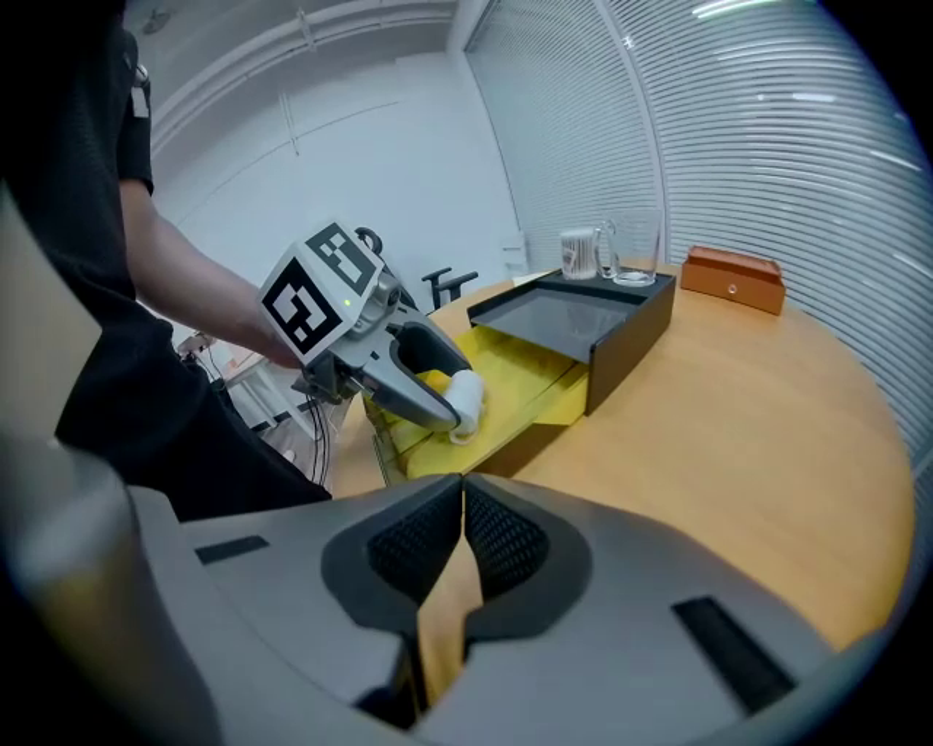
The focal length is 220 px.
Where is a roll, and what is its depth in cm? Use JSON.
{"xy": [464, 392], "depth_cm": 21.4}
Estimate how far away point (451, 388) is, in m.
0.221
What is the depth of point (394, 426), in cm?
26.4
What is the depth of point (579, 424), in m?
0.198
